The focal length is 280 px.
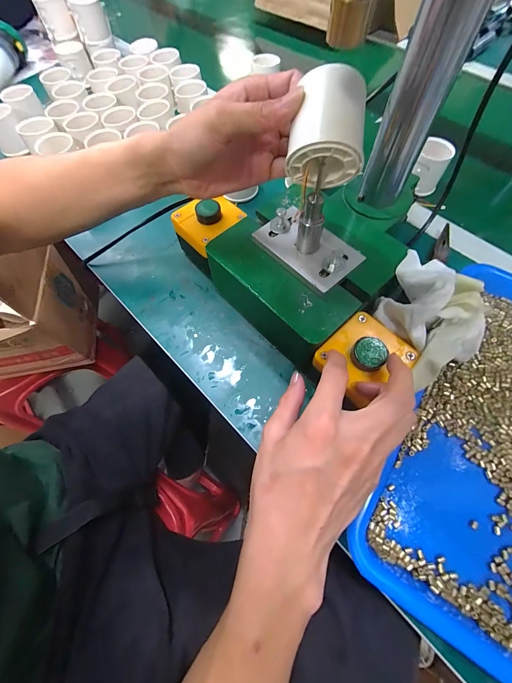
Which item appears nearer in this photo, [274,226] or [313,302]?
[313,302]

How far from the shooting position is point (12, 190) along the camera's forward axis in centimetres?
25.5

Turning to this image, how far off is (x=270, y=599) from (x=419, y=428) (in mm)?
189

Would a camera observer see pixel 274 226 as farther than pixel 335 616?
Yes

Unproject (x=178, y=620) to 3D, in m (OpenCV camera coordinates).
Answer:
(-0.071, 0.256, 0.257)

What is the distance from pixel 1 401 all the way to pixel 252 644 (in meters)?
0.725

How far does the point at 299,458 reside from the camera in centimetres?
17.4

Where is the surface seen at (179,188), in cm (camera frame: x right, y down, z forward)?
(-7.2, -14.5, 26.5)

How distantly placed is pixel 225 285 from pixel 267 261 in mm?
78

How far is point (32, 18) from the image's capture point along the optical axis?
24.90 inches

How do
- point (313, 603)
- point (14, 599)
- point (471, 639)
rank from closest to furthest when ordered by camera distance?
point (313, 603)
point (471, 639)
point (14, 599)

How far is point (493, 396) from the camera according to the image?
268 millimetres

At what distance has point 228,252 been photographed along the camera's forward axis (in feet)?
0.983

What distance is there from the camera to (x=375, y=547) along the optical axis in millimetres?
221

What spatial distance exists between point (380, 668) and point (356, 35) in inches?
14.82

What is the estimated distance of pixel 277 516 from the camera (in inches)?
6.84

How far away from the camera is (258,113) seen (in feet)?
0.633

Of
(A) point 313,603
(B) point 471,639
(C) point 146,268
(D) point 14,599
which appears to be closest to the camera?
(A) point 313,603

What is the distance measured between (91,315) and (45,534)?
423 mm

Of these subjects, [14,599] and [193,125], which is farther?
[14,599]

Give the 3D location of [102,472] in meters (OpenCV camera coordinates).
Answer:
(-0.210, 0.179, 0.384)

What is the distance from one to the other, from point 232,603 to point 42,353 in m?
0.529

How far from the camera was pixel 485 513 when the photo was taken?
0.766ft
